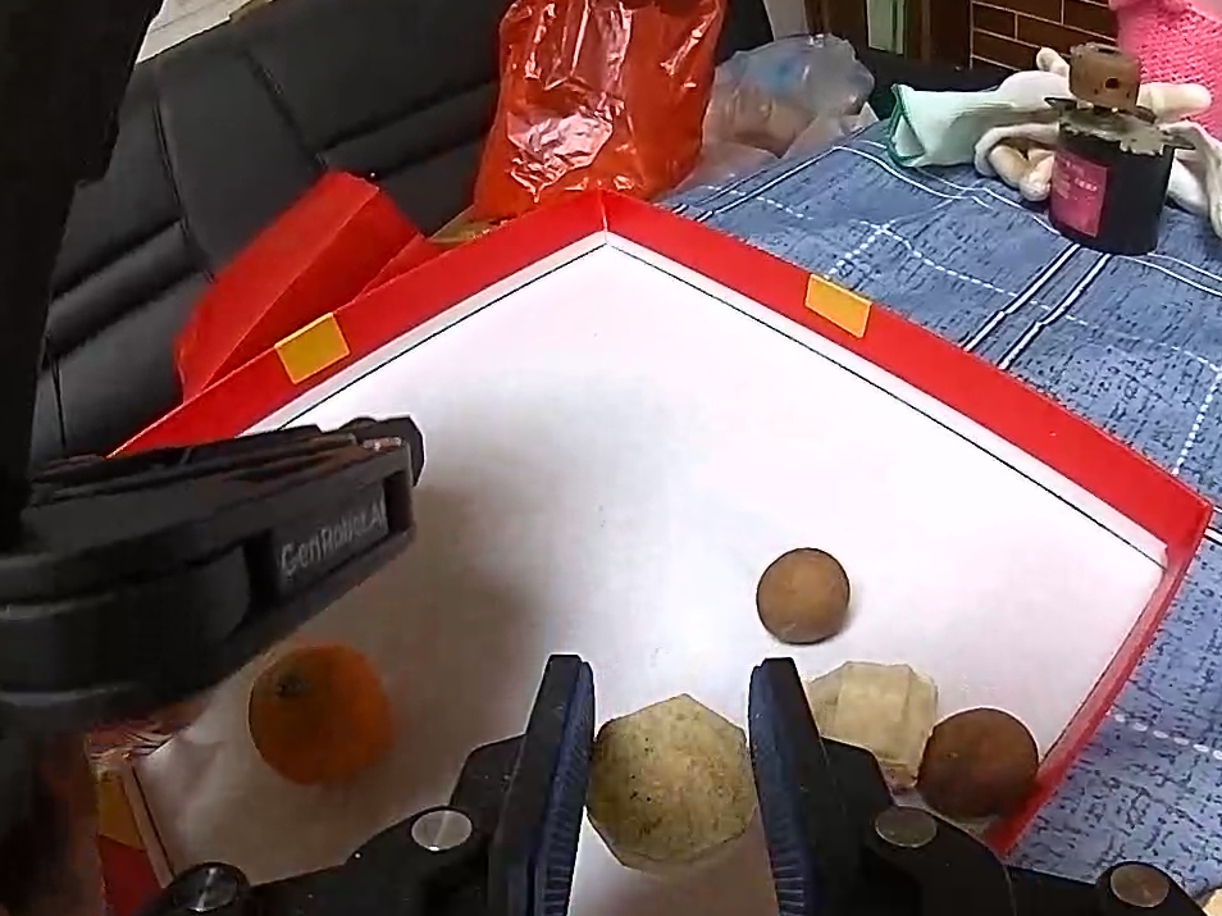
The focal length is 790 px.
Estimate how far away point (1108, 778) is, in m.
0.152
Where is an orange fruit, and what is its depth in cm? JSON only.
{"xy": [320, 719], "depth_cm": 15.6}
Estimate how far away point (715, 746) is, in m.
0.124
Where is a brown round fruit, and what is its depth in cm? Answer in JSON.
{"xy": [805, 592], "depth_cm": 17.5}
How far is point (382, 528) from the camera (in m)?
0.113
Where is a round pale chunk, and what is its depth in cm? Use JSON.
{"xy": [669, 778], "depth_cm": 12.0}
